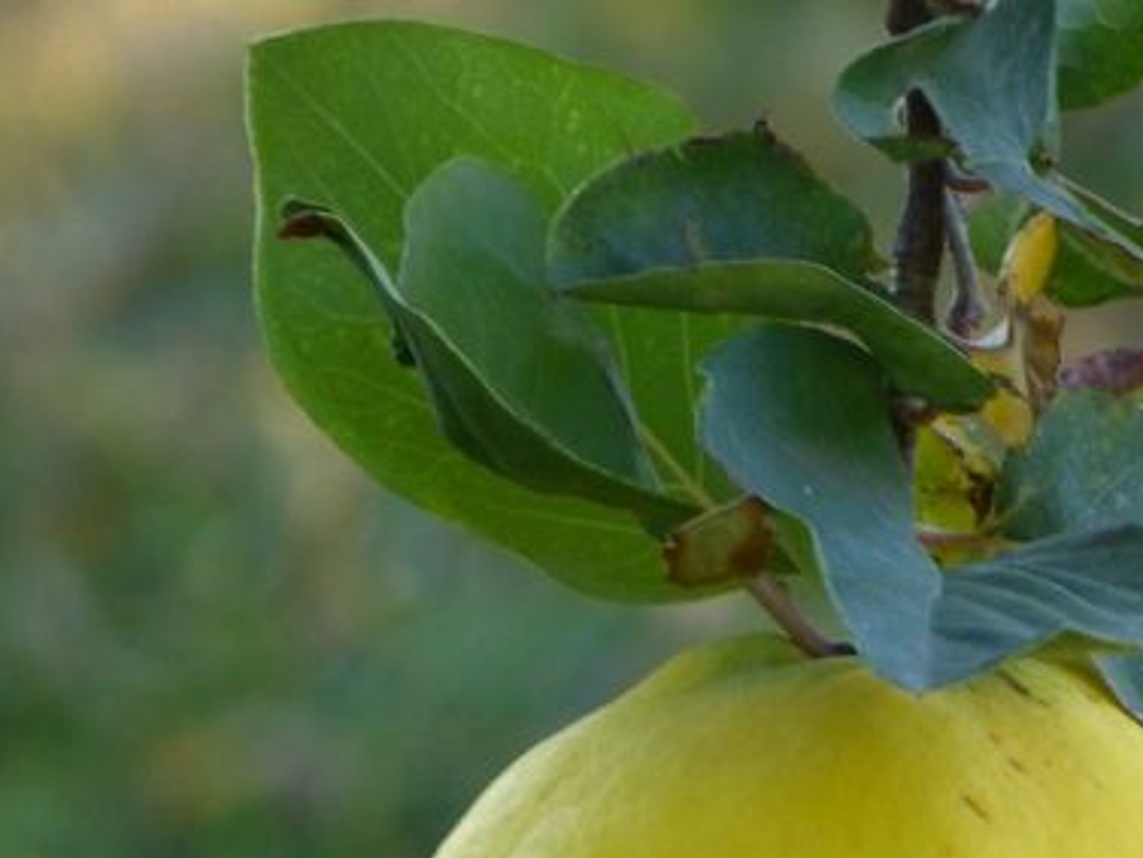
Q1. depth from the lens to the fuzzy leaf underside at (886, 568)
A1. 18.2 inches

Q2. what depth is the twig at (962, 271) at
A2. 19.5 inches

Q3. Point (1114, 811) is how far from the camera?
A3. 19.2 inches

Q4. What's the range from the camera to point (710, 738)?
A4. 19.3 inches

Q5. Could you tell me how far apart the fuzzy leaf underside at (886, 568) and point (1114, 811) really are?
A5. 1.5 inches

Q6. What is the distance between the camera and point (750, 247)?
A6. 18.7 inches

